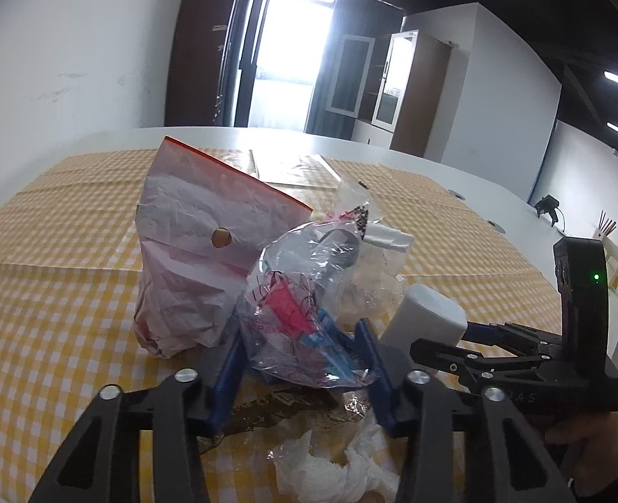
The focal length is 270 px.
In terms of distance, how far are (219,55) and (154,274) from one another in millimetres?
2330

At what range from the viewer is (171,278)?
0.485ft

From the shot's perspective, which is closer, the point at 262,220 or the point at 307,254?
the point at 307,254

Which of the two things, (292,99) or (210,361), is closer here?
(210,361)

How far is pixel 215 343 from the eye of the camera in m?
0.161

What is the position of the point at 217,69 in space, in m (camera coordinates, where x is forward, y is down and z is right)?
(1.754, -1.516, -0.740)

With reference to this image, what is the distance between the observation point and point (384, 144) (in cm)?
237.3

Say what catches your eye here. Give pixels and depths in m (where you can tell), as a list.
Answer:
- white table [451, 177]
- brown foil wrapper [281, 404]: 0.157 m
- crumpled white tissue [333, 474]: 0.109 m
- pink zip bag [193, 269]: 0.159 m
- yellow checked tablecloth [36, 312]

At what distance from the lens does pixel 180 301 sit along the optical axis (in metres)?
0.150

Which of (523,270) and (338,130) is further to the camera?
(338,130)

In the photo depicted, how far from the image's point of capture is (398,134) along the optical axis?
2230 millimetres

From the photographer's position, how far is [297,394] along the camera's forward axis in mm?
160

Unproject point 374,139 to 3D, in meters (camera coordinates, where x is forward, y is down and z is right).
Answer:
(2.549, -1.155, 0.679)

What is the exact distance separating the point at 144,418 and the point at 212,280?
112mm

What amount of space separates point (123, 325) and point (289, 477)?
17.7 cm

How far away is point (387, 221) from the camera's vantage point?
458 mm

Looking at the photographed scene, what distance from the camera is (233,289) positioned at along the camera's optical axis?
0.567ft

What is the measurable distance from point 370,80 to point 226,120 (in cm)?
177.2
